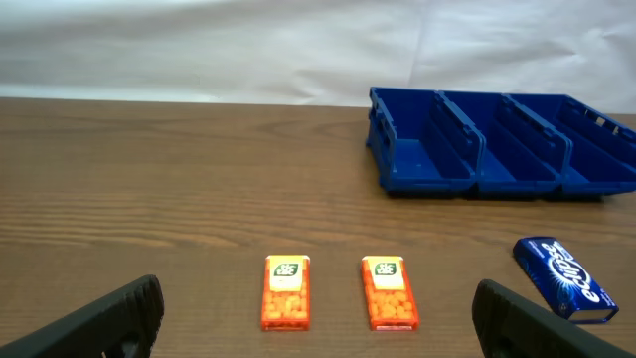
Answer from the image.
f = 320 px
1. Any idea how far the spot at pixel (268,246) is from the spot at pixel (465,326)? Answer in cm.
18.1
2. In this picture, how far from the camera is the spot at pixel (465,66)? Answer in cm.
56.1
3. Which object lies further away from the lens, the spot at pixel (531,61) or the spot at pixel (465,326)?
spot at pixel (531,61)
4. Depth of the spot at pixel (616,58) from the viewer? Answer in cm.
56.8
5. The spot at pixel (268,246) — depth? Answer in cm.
31.3
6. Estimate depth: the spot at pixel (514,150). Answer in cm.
43.0
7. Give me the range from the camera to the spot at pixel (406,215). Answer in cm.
35.8
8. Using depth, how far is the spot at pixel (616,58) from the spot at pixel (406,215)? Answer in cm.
54.7
